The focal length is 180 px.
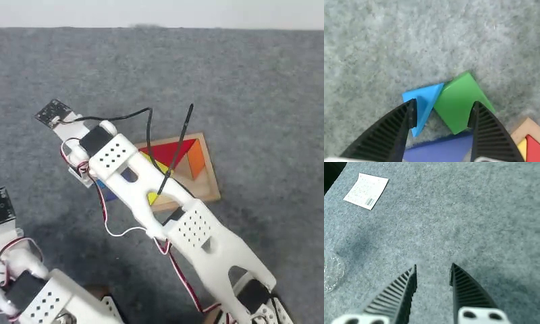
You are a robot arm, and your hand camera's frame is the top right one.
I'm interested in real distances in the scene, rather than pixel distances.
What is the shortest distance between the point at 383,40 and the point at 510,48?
93 millimetres

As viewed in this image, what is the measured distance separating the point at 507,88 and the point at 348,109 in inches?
4.83

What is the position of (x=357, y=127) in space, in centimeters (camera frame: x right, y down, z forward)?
(-5.8, 3.6, 14.1)

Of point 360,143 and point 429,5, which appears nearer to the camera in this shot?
point 360,143

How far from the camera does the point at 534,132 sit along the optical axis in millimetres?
140

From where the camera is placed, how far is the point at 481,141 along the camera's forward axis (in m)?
0.09

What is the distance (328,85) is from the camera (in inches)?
5.34

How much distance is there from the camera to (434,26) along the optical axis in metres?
0.13

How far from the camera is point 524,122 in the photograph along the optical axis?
0.452ft

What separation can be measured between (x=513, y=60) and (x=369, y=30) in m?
0.11

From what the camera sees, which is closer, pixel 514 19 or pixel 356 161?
pixel 356 161

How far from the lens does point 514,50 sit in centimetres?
13.4

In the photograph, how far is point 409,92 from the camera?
0.13 m

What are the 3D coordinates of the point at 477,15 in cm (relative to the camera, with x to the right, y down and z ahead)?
(3.2, -4.7, 12.9)

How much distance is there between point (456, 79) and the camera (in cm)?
13.1

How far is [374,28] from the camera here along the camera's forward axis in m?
0.13

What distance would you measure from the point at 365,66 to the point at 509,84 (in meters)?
0.11

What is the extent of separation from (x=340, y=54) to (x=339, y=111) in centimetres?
4.3

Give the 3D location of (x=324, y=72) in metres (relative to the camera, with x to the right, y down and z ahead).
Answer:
(-0.080, -0.007, 0.134)

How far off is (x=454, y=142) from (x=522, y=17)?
0.342 ft

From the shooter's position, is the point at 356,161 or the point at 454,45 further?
the point at 454,45
